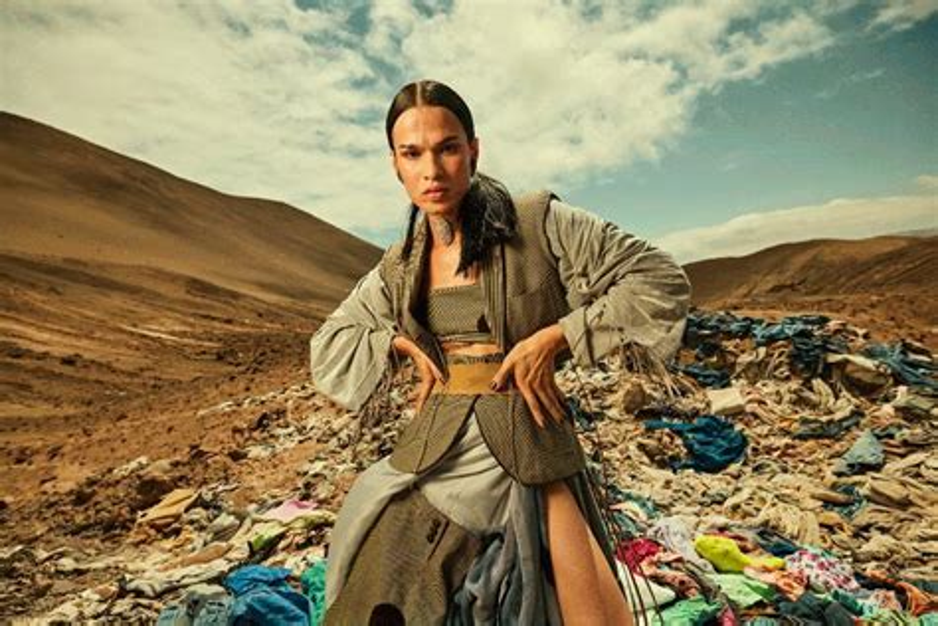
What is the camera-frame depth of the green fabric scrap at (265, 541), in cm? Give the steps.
Edges: (251, 557), (282, 525)
Real span across the line of sight ≈ 29.2 cm
Span in the image = √((282 − 251)² + (557 − 525)²) = 45 px
Focal length ≈ 610 px
Distance from the camera = focal length × real span / span in the image = 610 × 29.2 / 45 = 395.8 cm
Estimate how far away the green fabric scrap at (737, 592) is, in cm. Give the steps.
Edges: (706, 575), (770, 599)
Real span across the line of sight ≈ 34.2 cm
Span in the image = √((770 − 706)² + (599 − 575)²) = 68 px
Distance from the camera = focal length × real span / span in the image = 610 × 34.2 / 68 = 306.8 cm
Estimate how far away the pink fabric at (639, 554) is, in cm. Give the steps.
Edges: (656, 541), (629, 570)
Real span across the line of sight ≈ 21.1 cm
Span in the image = √((656 − 629)² + (570 − 541)²) = 40 px
Distance from the camera = focal length × real span / span in the image = 610 × 21.1 / 40 = 321.8 cm
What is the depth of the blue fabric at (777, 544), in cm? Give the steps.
Edges: (755, 532), (794, 553)
Real span across the line of sight ≈ 27.5 cm
Span in the image = √((794 − 755)² + (553 − 532)²) = 44 px
Distance from the camera = focal length × real span / span in the image = 610 × 27.5 / 44 = 381.2 cm
